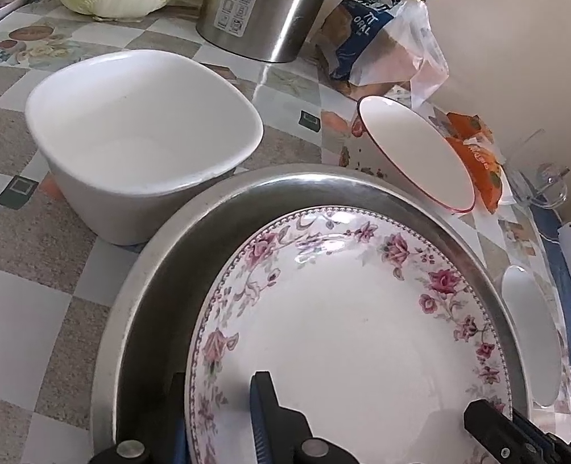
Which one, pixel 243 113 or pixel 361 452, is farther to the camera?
pixel 243 113

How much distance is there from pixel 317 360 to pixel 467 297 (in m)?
0.102

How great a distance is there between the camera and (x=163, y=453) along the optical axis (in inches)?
2.66

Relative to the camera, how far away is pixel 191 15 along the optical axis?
0.381m

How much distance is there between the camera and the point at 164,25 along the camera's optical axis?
338 mm

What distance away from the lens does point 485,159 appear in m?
0.379

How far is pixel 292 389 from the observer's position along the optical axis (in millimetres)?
137

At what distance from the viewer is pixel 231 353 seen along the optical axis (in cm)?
12.6

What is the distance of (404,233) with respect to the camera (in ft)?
0.603

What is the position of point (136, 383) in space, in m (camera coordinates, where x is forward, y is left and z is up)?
(0.090, 0.044, -0.045)

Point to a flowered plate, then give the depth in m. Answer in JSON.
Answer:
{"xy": [351, 357], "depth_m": 0.157}

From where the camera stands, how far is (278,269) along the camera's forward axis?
153 mm

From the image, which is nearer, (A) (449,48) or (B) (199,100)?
(B) (199,100)

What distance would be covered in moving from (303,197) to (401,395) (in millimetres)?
110

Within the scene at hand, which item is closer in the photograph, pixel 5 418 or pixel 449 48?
pixel 5 418

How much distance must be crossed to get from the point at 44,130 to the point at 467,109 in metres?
0.607

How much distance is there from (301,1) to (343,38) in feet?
0.204

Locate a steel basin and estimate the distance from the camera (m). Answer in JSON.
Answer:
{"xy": [129, 334], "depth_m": 0.095}

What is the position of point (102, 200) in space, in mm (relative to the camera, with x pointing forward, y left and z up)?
(125, 72, 15)

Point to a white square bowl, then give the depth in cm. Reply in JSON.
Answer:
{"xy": [140, 142], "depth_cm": 21.5}
